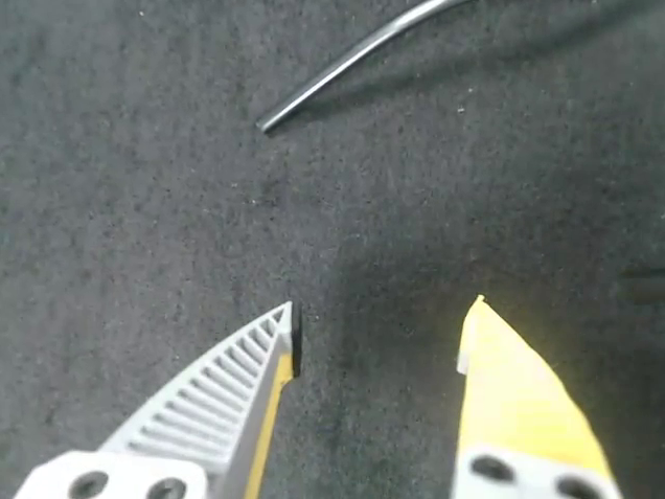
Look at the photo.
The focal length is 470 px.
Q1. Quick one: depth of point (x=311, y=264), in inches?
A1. 5.8

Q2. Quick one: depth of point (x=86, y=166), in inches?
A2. 5.8

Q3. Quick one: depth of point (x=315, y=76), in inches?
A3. 5.7

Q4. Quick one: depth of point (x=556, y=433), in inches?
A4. 3.3

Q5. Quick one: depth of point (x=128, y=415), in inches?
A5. 6.0

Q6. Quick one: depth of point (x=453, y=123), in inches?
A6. 5.7

